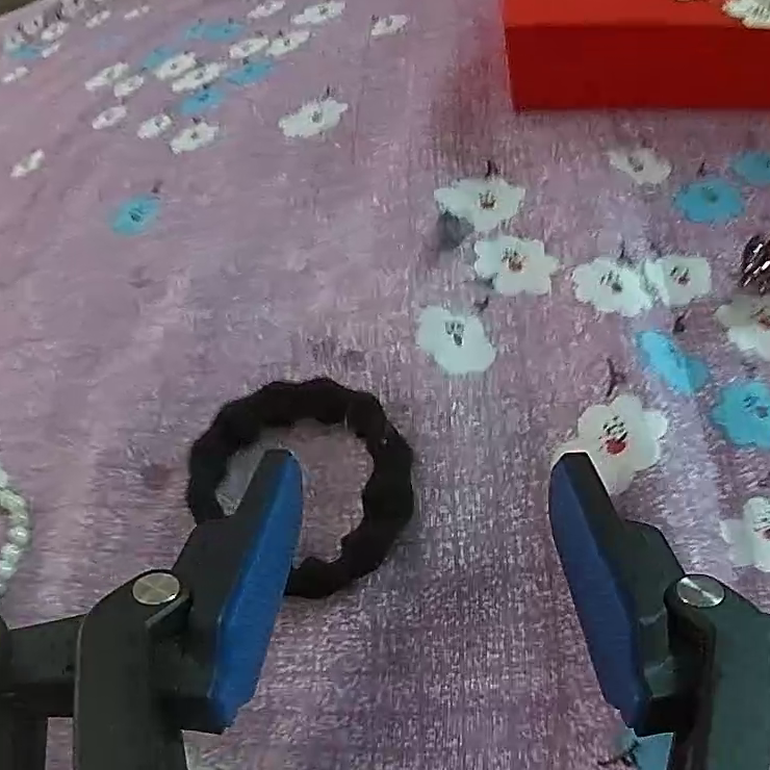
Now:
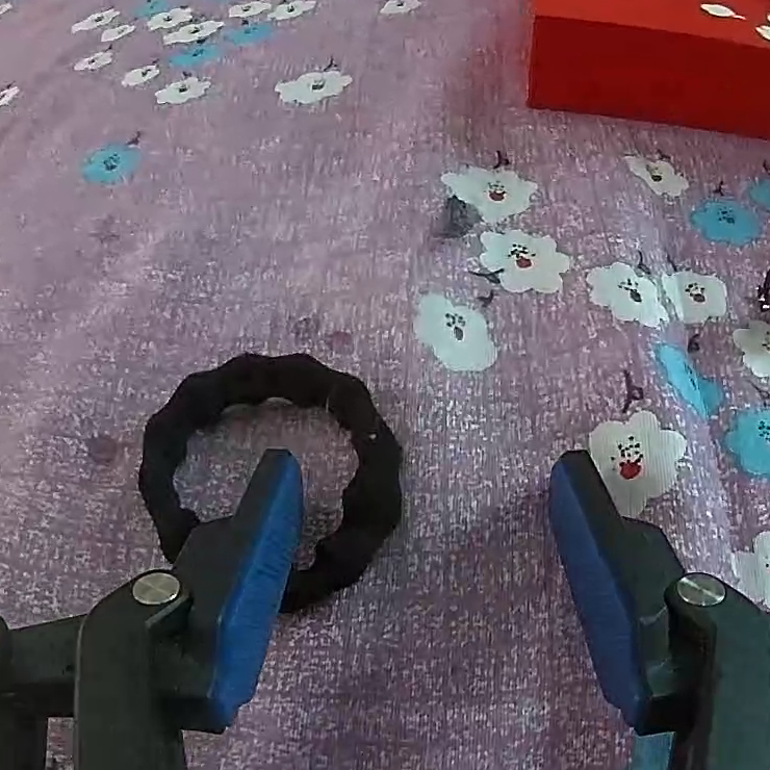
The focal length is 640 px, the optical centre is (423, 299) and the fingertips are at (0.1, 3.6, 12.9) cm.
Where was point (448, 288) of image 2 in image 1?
[446, 299]
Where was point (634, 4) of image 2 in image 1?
out of view
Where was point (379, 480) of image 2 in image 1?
[392, 479]
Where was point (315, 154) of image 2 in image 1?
[319, 185]
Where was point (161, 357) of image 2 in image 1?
[199, 389]
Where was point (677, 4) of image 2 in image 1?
out of view
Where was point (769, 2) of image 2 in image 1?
out of view
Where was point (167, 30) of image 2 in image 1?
[174, 78]
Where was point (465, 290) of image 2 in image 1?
[462, 299]
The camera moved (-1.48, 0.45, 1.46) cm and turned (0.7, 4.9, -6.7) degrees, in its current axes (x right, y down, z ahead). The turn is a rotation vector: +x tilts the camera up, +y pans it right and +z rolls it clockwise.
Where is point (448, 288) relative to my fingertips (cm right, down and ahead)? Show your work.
Match in image 1: (446, 299)
Lens distortion: small
Without the rotation = (446, 299) rotated by (-0.7, -4.9, 6.7) degrees = (391, 306)
Parallax in x = 391 − 448 = -57 px
Pixels from centre = 391 − 423 = -32 px
Depth = (focal length × move right − pixels from centre × move ahead) ÷ parallax = (640 × (-1.48) − (-32) × 1.46) ÷ (-57) = (-947.2 − (-46.72)) ÷ (-57) = -900.48 ÷ (-57) = 15.8 cm
Right of the camera = (x − centre x) × depth ÷ focal length = (448 − 423) × 15.8 ÷ 640 = 0.6 cm
Down from the camera = (y − centre y) × depth ÷ focal length = (288 − 299) × 15.8 ÷ 640 = -0.3 cm
From the fingertips = (right, down, depth) − fingertips = (0.6, -0.3, 15.8) − (0.1, 3.6, 12.9) = (0.5, -3.9, 2.9) cm
Is that point where the fingertips would close? no
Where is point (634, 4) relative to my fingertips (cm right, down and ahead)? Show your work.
Match in image 1: out of view, so can't triangulate
Depth by eye ≈ 19.1 cm
Right of the camera ≈ 7.1 cm
Down from the camera ≈ -9.9 cm
From the fingertips = (right, down, depth) − fingertips = (7.1, -9.9, 19.1) − (0.1, 3.6, 12.9) = (7.0, -13.5, 6.2) cm
Is that point where the fingertips would close? no
